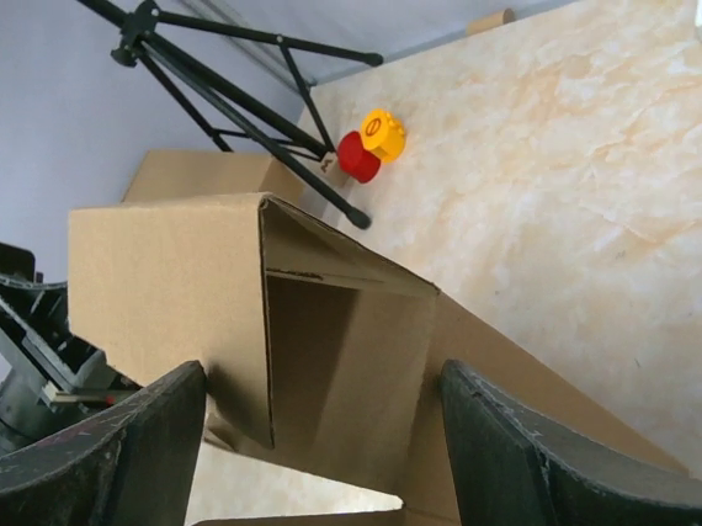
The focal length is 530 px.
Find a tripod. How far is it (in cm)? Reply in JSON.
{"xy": [147, 49], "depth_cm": 55.2}
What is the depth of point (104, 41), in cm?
70.1
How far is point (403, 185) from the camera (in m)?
0.60
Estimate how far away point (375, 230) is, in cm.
60.5
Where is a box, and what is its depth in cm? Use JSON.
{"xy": [219, 280], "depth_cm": 14.6}
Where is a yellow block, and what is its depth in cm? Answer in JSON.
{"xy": [382, 132], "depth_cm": 61.2}
